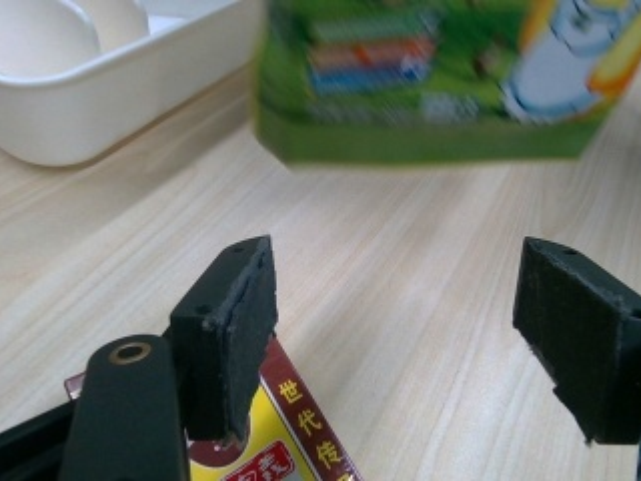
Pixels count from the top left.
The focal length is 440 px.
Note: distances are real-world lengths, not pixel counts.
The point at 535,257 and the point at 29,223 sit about 7 inches from each other.
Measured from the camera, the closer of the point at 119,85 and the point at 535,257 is the point at 535,257.
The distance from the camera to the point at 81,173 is 8 inches.
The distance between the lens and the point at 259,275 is 4 inches.
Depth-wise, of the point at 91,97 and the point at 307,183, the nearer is the point at 91,97.
